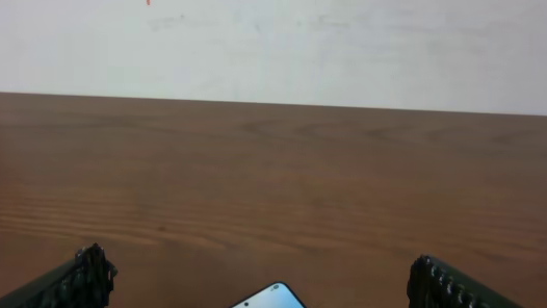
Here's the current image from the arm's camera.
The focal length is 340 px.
| depth difference (point <176, 31> farther than point <24, 249>) | 25 centimeters |
| depth excess of point <86, 99> over point <477, 267> | 28 centimeters |
| point <374, 216> z distance from camera | 37 centimeters |
| point <103, 90> z distance from camera | 61 centimeters |
| point <86, 99> to point <103, 90> straight line | 3 centimeters |
| depth at point <494, 103> | 63 centimeters |
| distance from point <24, 249> to point <374, 216> | 35 centimeters |
